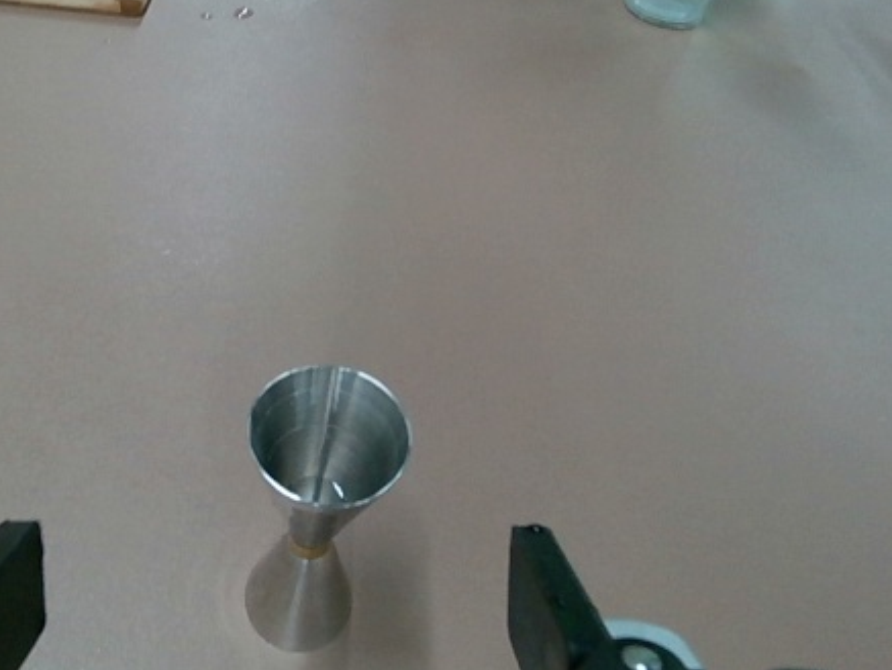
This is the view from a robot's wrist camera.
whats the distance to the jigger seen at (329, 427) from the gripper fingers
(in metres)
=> Distance from the claw tips to the jigger seen at (329, 427) is estimated at 0.088 m.
